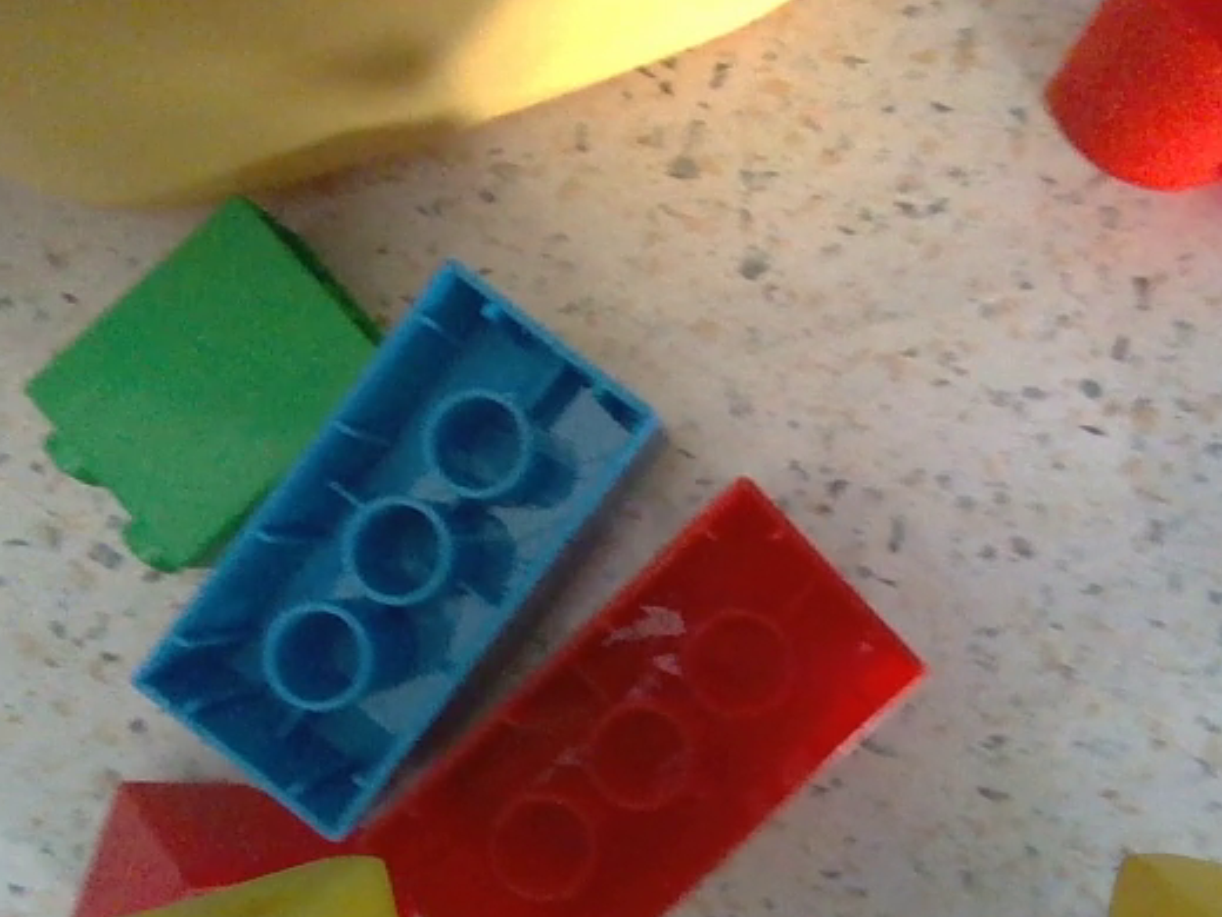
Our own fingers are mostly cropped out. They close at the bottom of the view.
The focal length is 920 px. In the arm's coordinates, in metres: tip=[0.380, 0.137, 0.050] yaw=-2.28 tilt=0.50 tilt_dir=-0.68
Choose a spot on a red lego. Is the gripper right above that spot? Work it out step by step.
Red lego: pixel (736, 668)
Spot straight below the gripper: (751, 865)
Gap right in the picture ≈ -0.002 m
Gap up in the picture ≈ 0.022 m
Picture right, in the arm's axes = (cos(yaw), sin(yaw)) = (cos(-2.28), sin(-2.28)) = (-0.651, -0.759)
Picture up, in the arm's axes = (-sin(yaw), cos(yaw)) = (0.759, -0.651)
Move = gap right · picture right + gap up · picture up = -0.002 · (-0.651, -0.759) + 0.022 · (0.759, -0.651) = (0.018, -0.013) m
Target = tip + move = (0.380, 0.137) + (0.018, -0.013) = (0.398, 0.124) m
Length of the move = √(0.018² + (-0.013)²) = 0.022 m
Lined up (within 0.02 m)? 0.022 ≥ 0.02, so no
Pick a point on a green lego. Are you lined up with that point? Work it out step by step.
Green lego: pixel (182, 405)
Spot straight below the gripper: (751, 865)
Gap right in the picture ≈ -0.072 m
Gap up in the picture ≈ 0.055 m
Picture right, in the arm's axes = (cos(yaw), sin(yaw)) = (cos(-2.28), sin(-2.28)) = (-0.651, -0.759)
Picture up, in the arm's axes = (-sin(yaw), cos(yaw)) = (0.759, -0.651)
Move = gap right · picture right + gap up · picture up = -0.072 · (-0.651, -0.759) + 0.055 · (0.759, -0.651) = (0.089, 0.019) m
Target = tip + move = (0.380, 0.137) + (0.089, 0.019) = (0.469, 0.156) m
Length of the move = √(0.089² + 0.019²) = 0.091 m
Lined up (within 0.02 m)? 0.091 ≥ 0.02, so no
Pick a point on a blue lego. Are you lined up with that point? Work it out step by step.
Blue lego: pixel (381, 574)
Spot straight below the gripper: (751, 865)
Gap right in the picture ≈ -0.044 m
Gap up in the picture ≈ 0.033 m
Picture right, in the arm's axes = (cos(yaw), sin(yaw)) = (cos(-2.28), sin(-2.28)) = (-0.651, -0.759)
Picture up, in the arm's axes = (-sin(yaw), cos(yaw)) = (0.759, -0.651)
Move = gap right · picture right + gap up · picture up = -0.044 · (-0.651, -0.759) + 0.033 · (0.759, -0.651) = (0.054, 0.012) m
Target = tip + move = (0.380, 0.137) + (0.054, 0.012) = (0.434, 0.149) m
Length of the move = √(0.054² + 0.012²) = 0.055 m
Lined up (within 0.02 m)? 0.055 ≥ 0.02, so no
